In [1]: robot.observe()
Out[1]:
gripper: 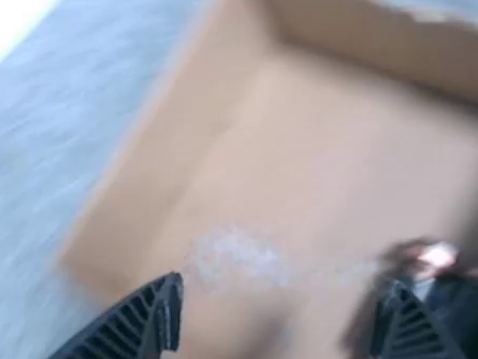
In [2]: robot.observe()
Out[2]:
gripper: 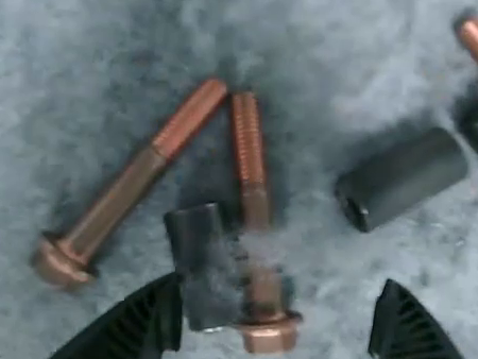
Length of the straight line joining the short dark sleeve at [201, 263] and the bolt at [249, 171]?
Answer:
The distance is about 0.030 m.
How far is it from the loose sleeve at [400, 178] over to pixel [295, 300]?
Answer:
About 0.048 m apart.
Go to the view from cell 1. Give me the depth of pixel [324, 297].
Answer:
Looks like 0.198 m.
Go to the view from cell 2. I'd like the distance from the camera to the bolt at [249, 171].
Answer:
Depth: 0.141 m.
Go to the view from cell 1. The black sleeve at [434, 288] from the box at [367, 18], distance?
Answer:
Estimated: 0.102 m.
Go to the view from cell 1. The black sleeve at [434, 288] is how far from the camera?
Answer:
Looks like 0.171 m.
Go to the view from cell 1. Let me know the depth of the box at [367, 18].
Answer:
About 0.186 m.
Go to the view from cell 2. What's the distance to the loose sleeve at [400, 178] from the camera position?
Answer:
About 0.139 m.
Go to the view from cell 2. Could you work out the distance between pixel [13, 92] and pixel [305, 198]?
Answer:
It comes to 0.094 m.
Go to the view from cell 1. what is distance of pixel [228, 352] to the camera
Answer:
About 0.204 m from the camera.
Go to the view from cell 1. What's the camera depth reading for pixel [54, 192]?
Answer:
Depth: 0.275 m.
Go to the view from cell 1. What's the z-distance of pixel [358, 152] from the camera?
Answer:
I'd say 0.212 m.
